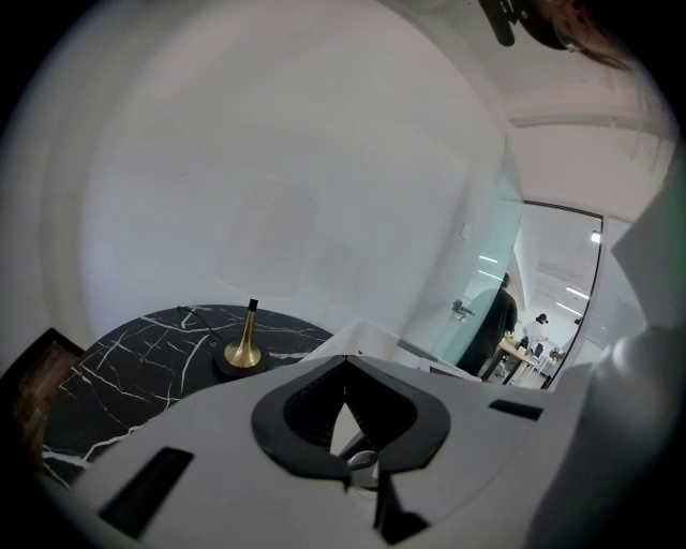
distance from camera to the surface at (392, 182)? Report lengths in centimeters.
59.5 centimeters
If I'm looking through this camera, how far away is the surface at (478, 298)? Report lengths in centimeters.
102.0 centimeters
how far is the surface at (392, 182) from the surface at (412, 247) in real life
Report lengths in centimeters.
31.0 centimeters
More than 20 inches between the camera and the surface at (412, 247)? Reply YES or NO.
YES
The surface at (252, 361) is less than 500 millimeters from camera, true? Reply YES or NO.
YES
